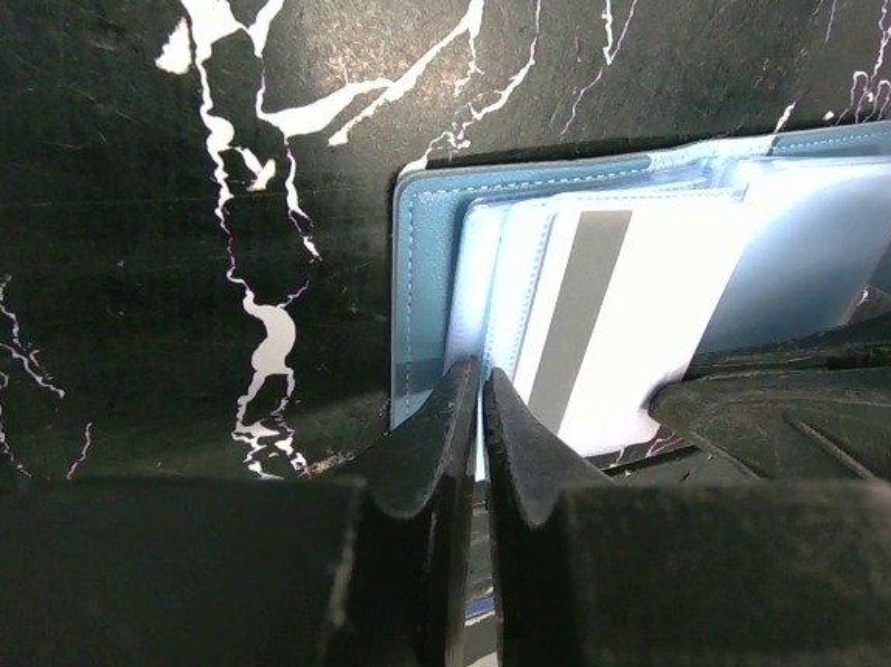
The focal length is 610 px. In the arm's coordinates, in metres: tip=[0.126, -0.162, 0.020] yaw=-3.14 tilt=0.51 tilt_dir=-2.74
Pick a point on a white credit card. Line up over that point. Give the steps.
White credit card: pixel (652, 312)
Spot straight below the gripper: (464, 355)
Gap right in the picture ~ 0.047 m
Gap up in the picture ~ 0.006 m
Picture right, in the arm's axes = (cos(yaw), sin(yaw)) = (cos(-3.14), sin(-3.14)) = (-1.000, -0.002)
Picture up, in the arm's axes = (-sin(yaw), cos(yaw)) = (0.002, -1.000)
Move = gap right * picture right + gap up * picture up = 0.047 * (-1.000, -0.002) + 0.006 * (0.002, -1.000) = (-0.047, -0.006) m
New position = tip + move = (0.126, -0.162) + (-0.047, -0.006) = (0.079, -0.168) m
Distance to move = sqrt((-0.047)**2 + (-0.006)**2) = 0.047 m
Already lined up (within 0.02 m)? 0.047 >= 0.02, so no
